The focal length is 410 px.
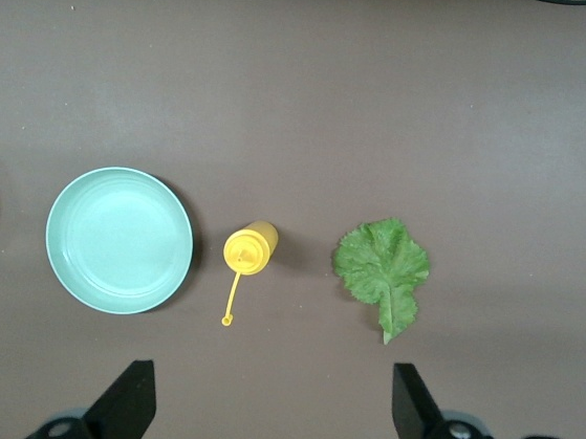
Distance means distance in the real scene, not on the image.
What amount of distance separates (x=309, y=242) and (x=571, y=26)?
441 mm

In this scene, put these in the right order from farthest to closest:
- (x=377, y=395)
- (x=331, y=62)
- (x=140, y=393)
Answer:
(x=377, y=395), (x=331, y=62), (x=140, y=393)

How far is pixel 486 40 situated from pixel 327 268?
0.37 m

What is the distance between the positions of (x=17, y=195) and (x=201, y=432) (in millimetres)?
429

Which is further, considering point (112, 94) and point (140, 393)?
point (112, 94)

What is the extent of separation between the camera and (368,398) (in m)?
0.57

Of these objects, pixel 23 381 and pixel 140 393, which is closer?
pixel 140 393

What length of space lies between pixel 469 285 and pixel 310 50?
1.256ft

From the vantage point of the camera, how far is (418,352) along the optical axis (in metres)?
0.56

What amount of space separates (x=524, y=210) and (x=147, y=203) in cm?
51.2

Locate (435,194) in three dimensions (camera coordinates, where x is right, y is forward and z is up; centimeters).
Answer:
(19.3, 54.2, 3.4)

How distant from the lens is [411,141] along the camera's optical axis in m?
0.54

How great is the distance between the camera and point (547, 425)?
0.56 metres

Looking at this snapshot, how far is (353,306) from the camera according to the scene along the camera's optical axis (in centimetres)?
56.3

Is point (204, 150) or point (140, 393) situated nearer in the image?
point (140, 393)

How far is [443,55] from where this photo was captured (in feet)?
1.72

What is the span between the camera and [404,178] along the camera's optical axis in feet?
1.78

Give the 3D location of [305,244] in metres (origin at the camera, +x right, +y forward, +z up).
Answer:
(0.018, 0.559, -0.035)

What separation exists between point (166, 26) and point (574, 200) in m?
0.59

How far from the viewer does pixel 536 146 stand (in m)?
0.53

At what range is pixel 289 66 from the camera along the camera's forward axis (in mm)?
537

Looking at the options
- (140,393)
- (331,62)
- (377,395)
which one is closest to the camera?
(140,393)

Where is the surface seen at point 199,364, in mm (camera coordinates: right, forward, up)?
(-134, 582, -208)
